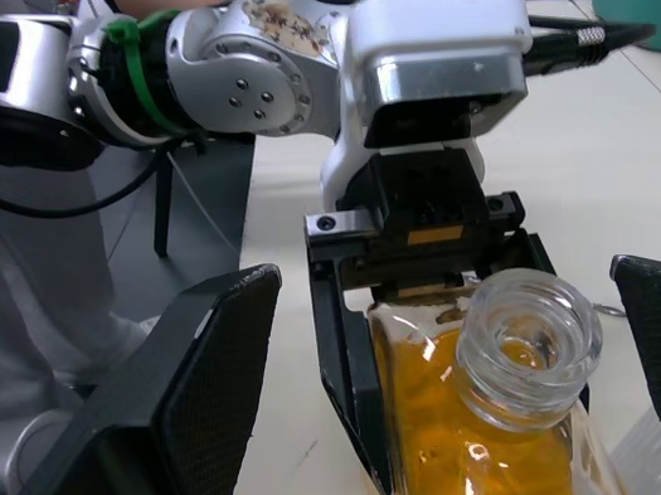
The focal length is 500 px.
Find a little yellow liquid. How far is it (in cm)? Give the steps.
Location: (485, 485)
Edge pixels: (404, 468), (564, 429)
Size in the image = √((564 − 404)² + (468 − 429)²) = 165 px
Actual size ≈ 3.7 cm
Distance = focal length × actual size ÷ size in the image = 500 × 3.7 ÷ 165 = 11.2 cm
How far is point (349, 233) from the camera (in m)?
0.16
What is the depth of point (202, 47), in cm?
21.1
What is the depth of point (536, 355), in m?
0.10
